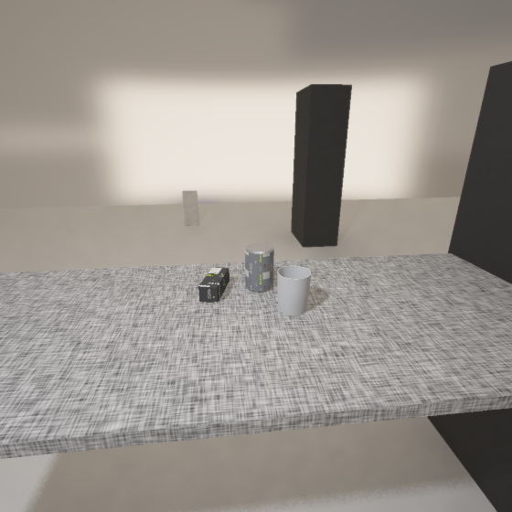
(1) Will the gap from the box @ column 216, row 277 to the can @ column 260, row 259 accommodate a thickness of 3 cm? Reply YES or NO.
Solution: YES.
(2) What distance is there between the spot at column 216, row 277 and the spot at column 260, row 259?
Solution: 12 cm.
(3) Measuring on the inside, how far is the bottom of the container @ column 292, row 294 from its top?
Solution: 8 cm.
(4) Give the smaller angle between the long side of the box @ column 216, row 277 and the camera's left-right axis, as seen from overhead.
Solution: 81°.
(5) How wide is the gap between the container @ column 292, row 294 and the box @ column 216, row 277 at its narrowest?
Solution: 14 cm.
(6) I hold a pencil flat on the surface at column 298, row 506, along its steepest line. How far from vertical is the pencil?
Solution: 90°.
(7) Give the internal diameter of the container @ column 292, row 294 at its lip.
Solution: 7 cm.
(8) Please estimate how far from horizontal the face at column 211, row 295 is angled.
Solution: 90°.
